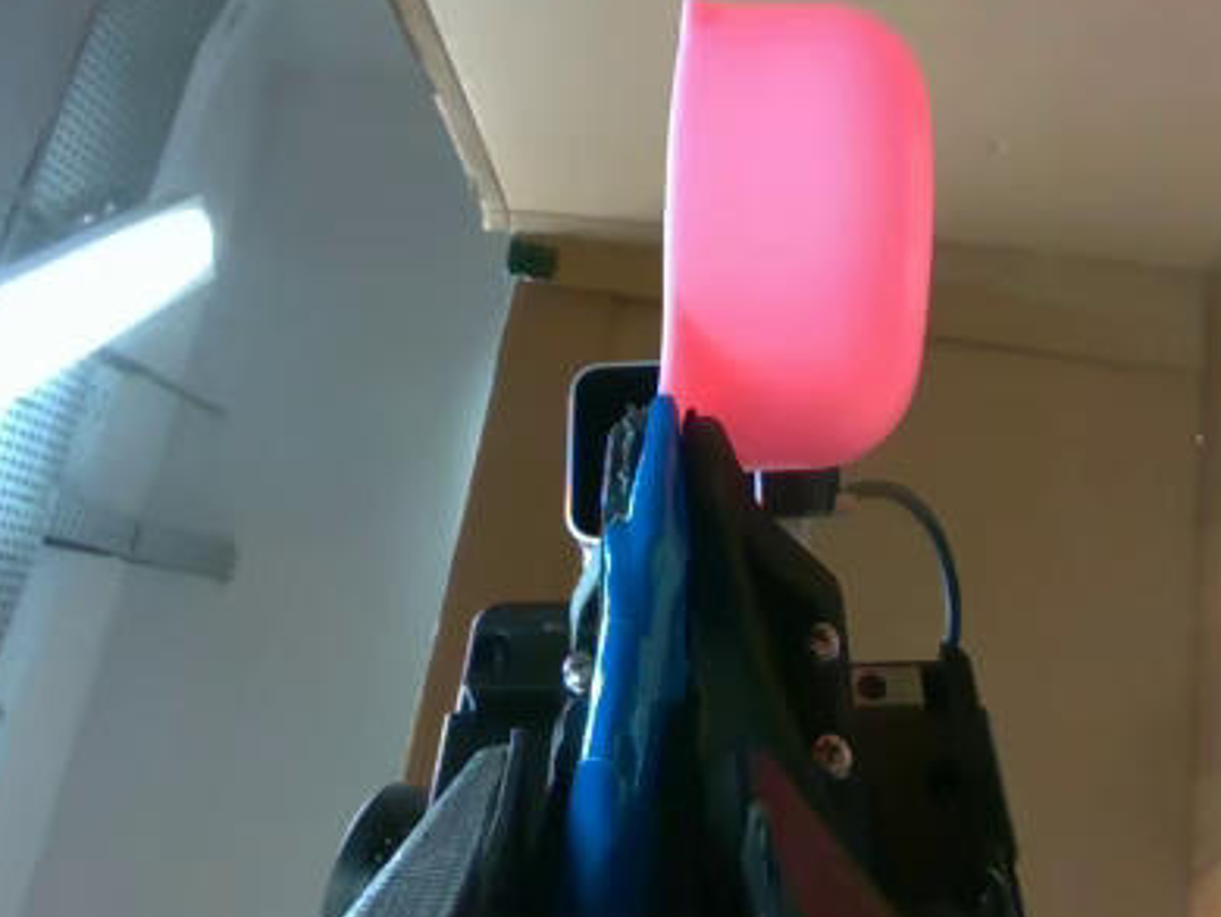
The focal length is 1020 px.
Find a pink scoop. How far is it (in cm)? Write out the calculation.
Location: (799, 214)
Edges: (788, 466), (808, 3)
Size in the image = sqrt((808 - 788)^2 + (466 - 3)^2) = 463 px
Actual size ≈ 6.8 cm
Depth = focal length * actual size / size in the image = 1020 * 6.8 / 463 = 15.0 cm
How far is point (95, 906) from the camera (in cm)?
212.1
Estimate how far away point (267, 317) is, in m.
2.453
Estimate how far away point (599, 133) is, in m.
1.033
